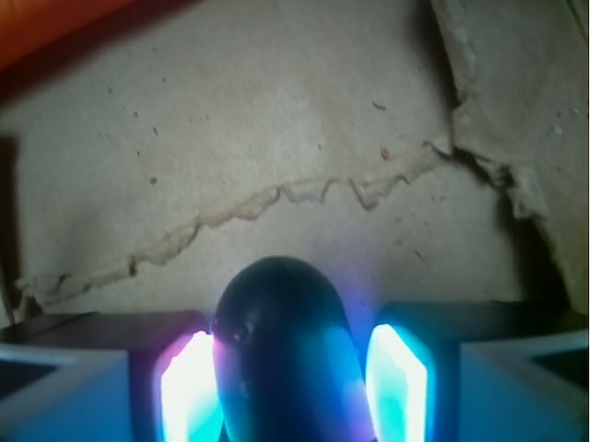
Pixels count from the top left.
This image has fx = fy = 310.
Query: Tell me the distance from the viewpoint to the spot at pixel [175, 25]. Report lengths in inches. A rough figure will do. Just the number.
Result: 3
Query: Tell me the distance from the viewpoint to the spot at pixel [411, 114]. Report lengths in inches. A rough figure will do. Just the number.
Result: 3
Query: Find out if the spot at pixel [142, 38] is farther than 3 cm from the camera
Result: Yep
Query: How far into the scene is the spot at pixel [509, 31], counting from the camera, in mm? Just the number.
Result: 61
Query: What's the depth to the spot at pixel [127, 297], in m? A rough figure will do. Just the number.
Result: 0.06
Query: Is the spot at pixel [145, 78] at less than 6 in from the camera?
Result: Yep
